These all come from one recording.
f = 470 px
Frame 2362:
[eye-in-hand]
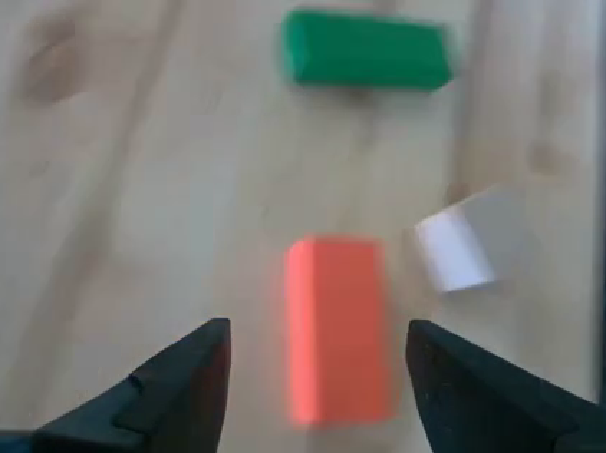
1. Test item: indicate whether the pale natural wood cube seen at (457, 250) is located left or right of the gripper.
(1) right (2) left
1
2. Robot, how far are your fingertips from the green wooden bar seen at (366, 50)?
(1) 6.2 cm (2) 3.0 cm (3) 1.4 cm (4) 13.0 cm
4
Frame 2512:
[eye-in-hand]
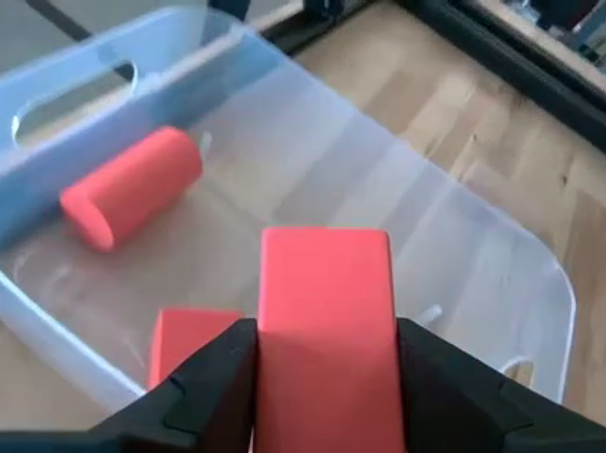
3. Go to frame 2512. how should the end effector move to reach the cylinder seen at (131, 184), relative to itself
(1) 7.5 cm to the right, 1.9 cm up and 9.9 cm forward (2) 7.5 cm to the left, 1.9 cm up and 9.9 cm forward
2
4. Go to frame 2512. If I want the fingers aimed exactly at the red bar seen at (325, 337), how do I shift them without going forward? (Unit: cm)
0.2 cm to the left and 0.8 cm up
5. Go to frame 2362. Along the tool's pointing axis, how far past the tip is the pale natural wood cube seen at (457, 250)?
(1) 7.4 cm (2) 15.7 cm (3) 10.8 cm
1
